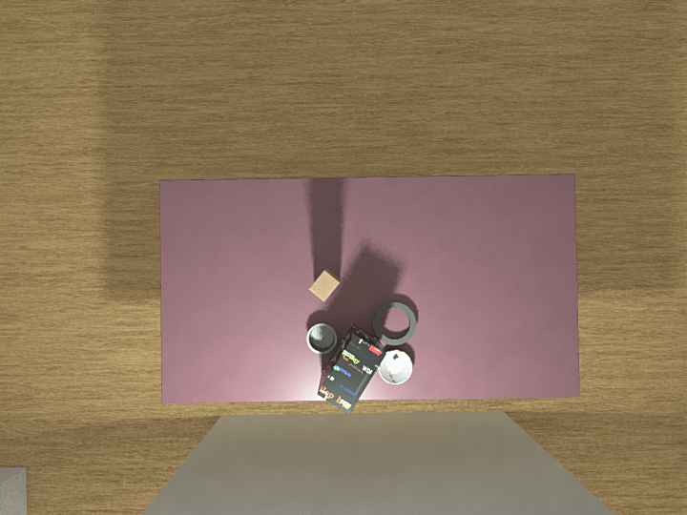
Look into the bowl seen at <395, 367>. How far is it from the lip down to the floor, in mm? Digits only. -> 23
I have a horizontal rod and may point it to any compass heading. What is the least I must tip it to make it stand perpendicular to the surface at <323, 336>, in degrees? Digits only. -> 90
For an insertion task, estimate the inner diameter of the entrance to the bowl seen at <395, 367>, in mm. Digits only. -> 77
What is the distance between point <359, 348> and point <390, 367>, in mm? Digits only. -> 213
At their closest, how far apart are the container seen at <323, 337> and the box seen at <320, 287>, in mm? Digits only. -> 65
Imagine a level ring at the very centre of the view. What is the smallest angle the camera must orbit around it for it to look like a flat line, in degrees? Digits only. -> 89
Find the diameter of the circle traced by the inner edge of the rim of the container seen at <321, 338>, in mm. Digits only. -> 62
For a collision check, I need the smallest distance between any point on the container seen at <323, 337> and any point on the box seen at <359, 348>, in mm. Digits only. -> 10
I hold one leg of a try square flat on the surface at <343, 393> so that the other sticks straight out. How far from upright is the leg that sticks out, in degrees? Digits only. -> 0
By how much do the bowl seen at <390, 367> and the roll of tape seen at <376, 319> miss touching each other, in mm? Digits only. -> 13
